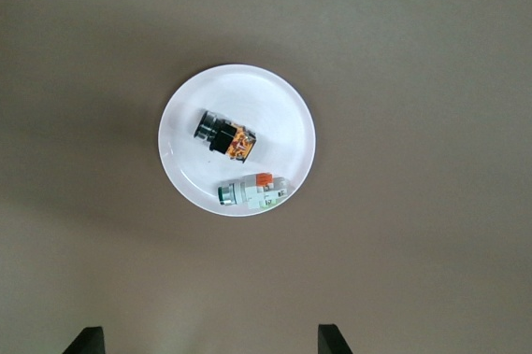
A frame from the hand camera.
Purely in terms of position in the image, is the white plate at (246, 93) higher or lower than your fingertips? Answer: higher
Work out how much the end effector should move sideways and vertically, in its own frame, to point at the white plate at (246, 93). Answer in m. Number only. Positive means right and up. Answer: (0.026, 0.151)
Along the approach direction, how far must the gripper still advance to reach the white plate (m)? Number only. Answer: 0.265
